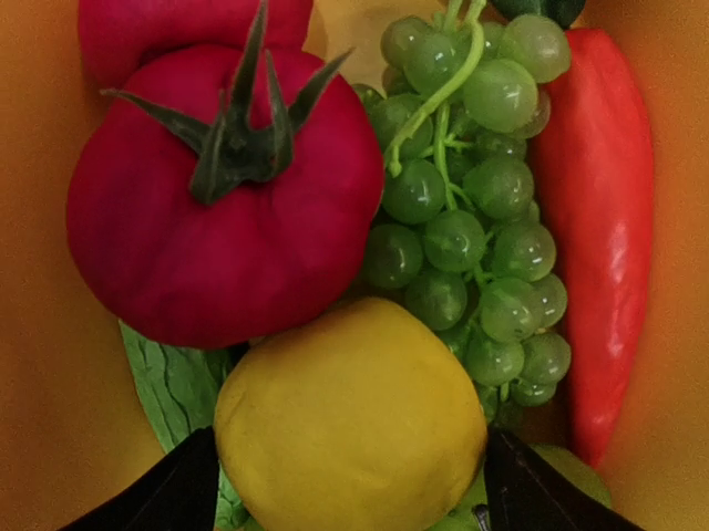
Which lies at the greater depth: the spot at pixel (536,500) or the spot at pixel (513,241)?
spot at pixel (513,241)

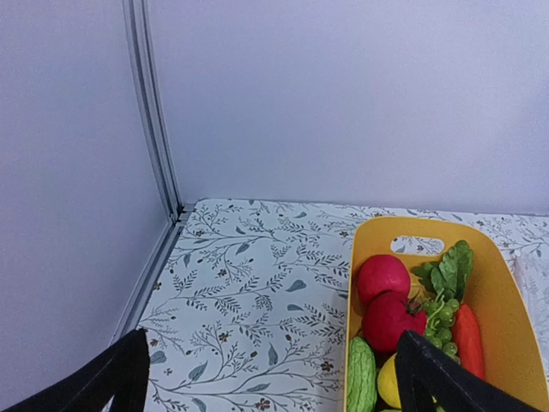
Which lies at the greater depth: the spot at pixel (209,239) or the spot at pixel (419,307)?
spot at pixel (209,239)

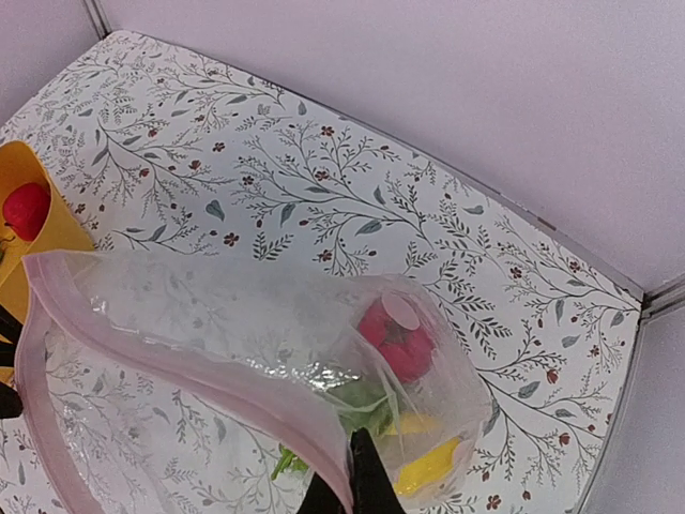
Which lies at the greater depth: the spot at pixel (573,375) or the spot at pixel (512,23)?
spot at pixel (573,375)

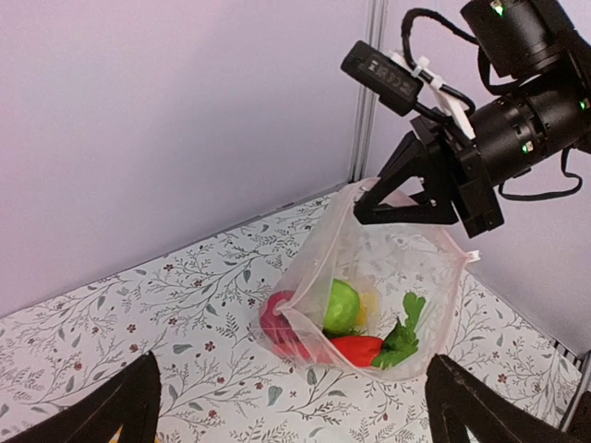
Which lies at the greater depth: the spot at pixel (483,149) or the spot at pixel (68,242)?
spot at pixel (68,242)

